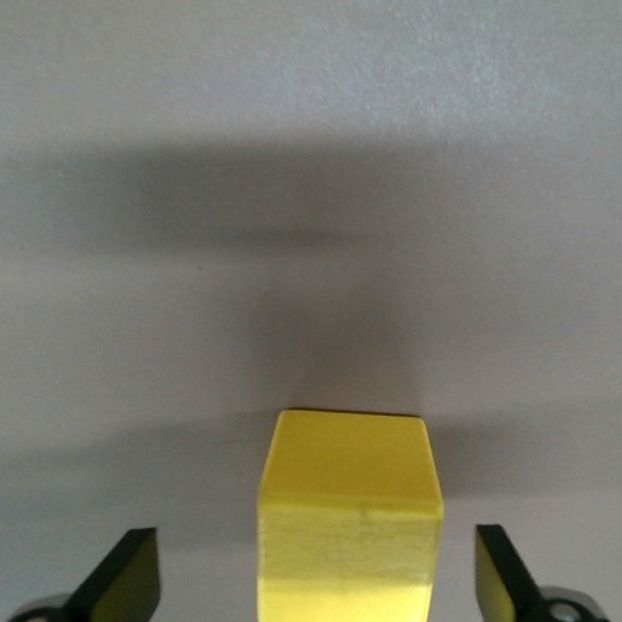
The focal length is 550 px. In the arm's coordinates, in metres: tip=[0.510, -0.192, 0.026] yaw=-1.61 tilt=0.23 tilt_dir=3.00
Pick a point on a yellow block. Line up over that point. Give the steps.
Yellow block: at (347, 527)
Spot straight below the gripper: (317, 536)
Error right in the picture ≈ 0.009 m
Error up in the picture ≈ 0.019 m
Picture right, in the arm's axes = (cos(yaw), sin(yaw)) = (cos(-1.61), sin(-1.61)) = (-0.039, -0.999)
Picture up, in the arm's axes = (-sin(yaw), cos(yaw)) = (0.999, -0.039)
Move = error right × picture right + error up × picture up = 0.009 × (-0.039, -0.999) + 0.019 × (0.999, -0.039) = (0.019, -0.010) m
Goal = tip + move = (0.510, -0.192) + (0.019, -0.010) = (0.529, -0.202) m
Distance to move = √(0.019² + (-0.010)²) = 0.021 m
Lined up before moving (within 0.02 m)? 0.021 ≥ 0.02, so no
